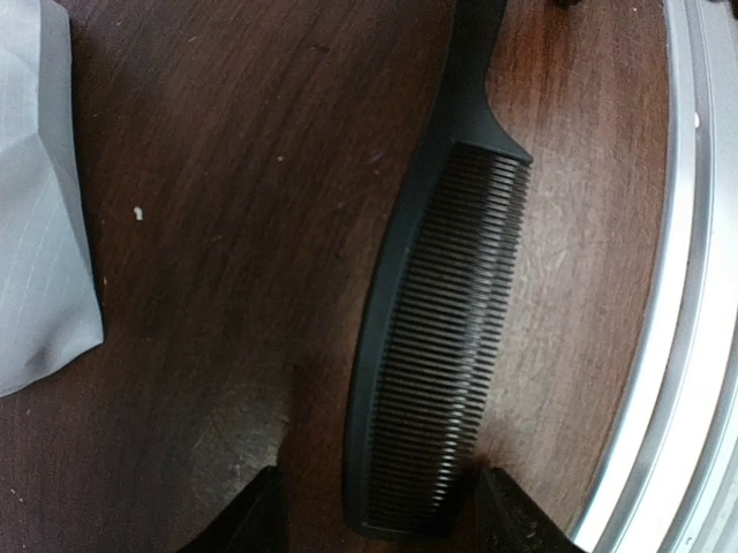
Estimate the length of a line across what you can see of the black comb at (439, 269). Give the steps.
Physical size ≈ 3.5 cm
Edges: (379, 256), (510, 285)
Size in pixels = sqrt((510 - 379)^2 + (285 - 256)^2) = 134 px
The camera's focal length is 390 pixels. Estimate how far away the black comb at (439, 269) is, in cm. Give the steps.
Distance = focal length * physical size / size in pixels = 390 * 3.5 / 134 = 10.2 cm
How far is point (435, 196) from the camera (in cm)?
10.0
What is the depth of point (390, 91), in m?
0.10
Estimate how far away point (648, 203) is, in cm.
9.9
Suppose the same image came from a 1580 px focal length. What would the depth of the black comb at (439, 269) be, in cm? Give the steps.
Distance = focal length * physical size / size in pixels = 1580 * 3.5 / 134 = 41.3 cm
